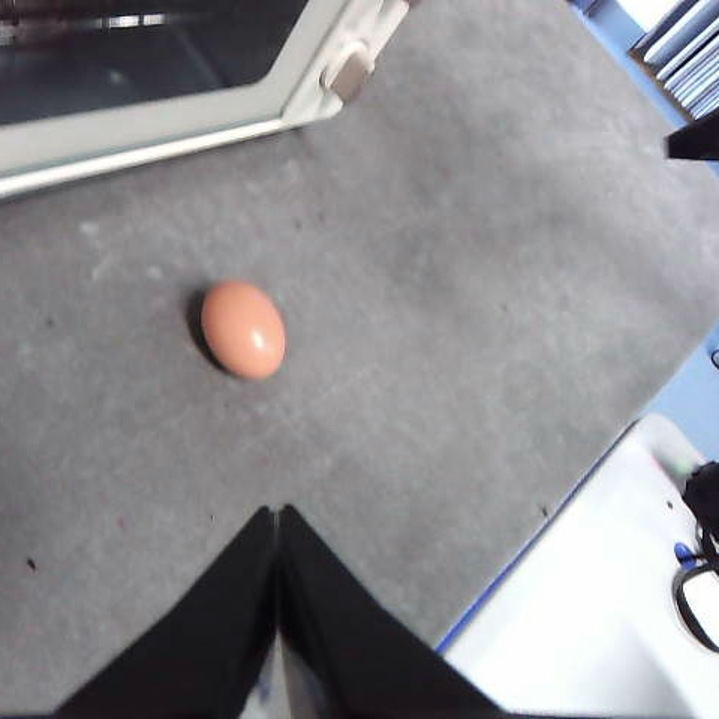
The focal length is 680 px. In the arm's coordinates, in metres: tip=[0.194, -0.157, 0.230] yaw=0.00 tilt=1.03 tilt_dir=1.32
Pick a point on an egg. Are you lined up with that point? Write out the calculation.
Egg: at (241, 322)
Where the gripper would land, going straight down: (85, 709)
Gap right in the image ~ 0.046 m
Gap up in the image ~ 0.183 m
Image right, in the arm's axes = (cos(yaw), sin(yaw)) = (cos(0.00), sin(0.00)) = (1.000, 0.000)
Image up, in the arm's axes = (-sin(yaw), cos(yaw)) = (0.000, 1.000)
Move = gap right * image right + gap up * image up = 0.046 * (1.000, 0.000) + 0.183 * (0.000, 1.000) = (0.046, 0.183) m
Target = tip + move = (0.194, -0.157) + (0.046, 0.183) = (0.240, 0.026) m
Length of the move = sqrt(0.046**2 + 0.183**2) = 0.189 m
Lined up (within 0.02 m)? 0.189 >= 0.02, so no
